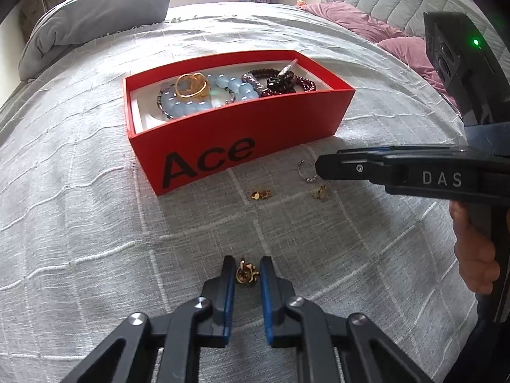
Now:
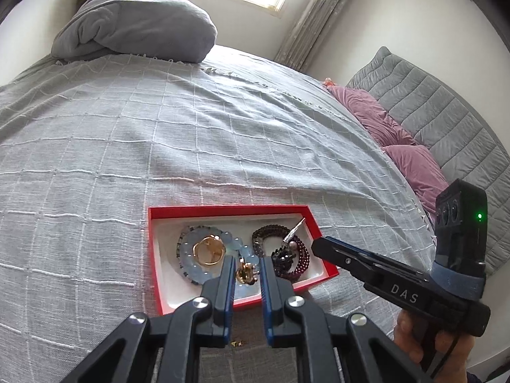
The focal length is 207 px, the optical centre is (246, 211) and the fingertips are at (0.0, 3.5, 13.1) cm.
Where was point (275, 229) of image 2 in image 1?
[266, 72]
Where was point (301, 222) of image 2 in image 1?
[293, 62]
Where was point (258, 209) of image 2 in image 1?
[242, 57]
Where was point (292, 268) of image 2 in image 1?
[297, 92]
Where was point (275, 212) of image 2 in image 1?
[264, 59]
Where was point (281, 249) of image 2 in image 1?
[276, 77]
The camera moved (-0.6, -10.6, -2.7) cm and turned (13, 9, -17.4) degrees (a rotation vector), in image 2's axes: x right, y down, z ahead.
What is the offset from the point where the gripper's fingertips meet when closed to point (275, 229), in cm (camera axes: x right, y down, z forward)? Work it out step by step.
In image 1: (266, 72)
Lens distortion: too large to triangulate
Depth by eye ≈ 21.9 cm
Right of the camera = (x − centre x) × depth / focal length = (275 − 246) × 21.9 / 207 = 3.1 cm
Down from the camera = (y − centre y) × depth / focal length = (229 − 211) × 21.9 / 207 = 1.9 cm
Offset = (right, down, depth) − fingertips = (3.1, 1.9, 21.9) − (0.0, 3.5, 13.1) = (3.1, -1.6, 8.8) cm
Between the fingers? no
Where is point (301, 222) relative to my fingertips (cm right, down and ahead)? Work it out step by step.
In image 1: (293, 62)
Lens distortion: too large to triangulate
Depth by eye ≈ 23.1 cm
Right of the camera = (x − centre x) × depth / focal length = (301 − 246) × 23.1 / 207 = 6.1 cm
Down from the camera = (y − centre y) × depth / focal length = (222 − 211) × 23.1 / 207 = 1.2 cm
Offset = (right, down, depth) − fingertips = (6.1, 1.2, 23.1) − (0.0, 3.5, 13.1) = (6.1, -2.3, 10.0) cm
Between the fingers? no
